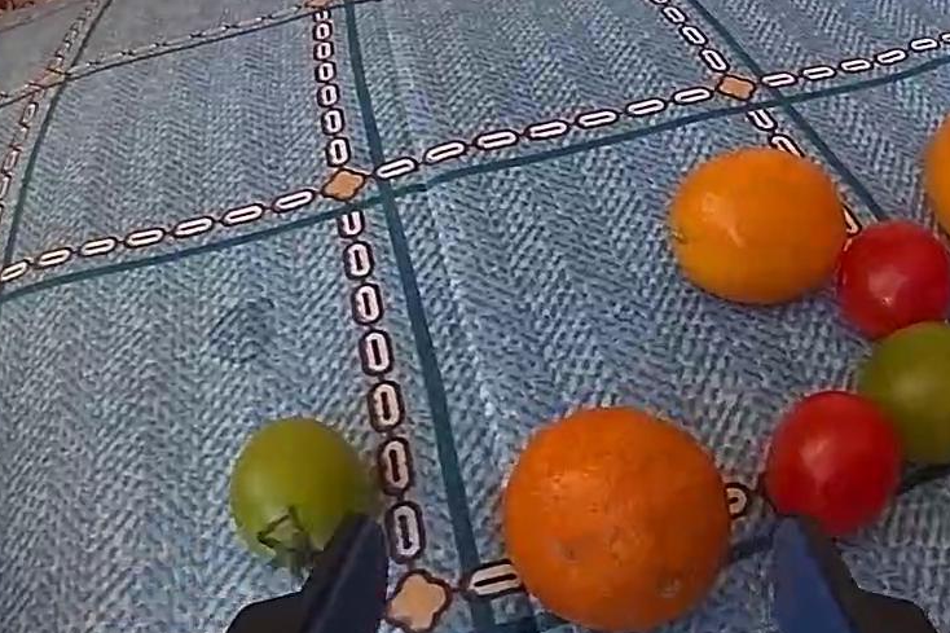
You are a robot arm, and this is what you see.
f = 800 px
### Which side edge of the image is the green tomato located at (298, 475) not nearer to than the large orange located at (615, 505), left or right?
right

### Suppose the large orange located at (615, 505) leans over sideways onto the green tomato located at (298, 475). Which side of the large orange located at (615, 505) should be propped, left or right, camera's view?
left

